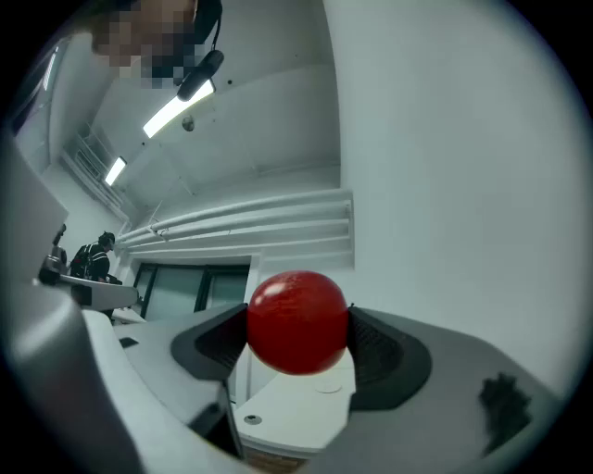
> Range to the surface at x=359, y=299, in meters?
Somewhere near 1.010 m.
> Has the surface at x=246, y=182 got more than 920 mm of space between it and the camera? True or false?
True.
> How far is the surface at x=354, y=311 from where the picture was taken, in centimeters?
Somewhere near 7.4 cm.
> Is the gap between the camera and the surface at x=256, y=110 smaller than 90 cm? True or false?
False.
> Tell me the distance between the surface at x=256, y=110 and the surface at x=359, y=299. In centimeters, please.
Just about 243.8 cm.
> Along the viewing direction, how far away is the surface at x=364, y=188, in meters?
Depth: 0.708 m.
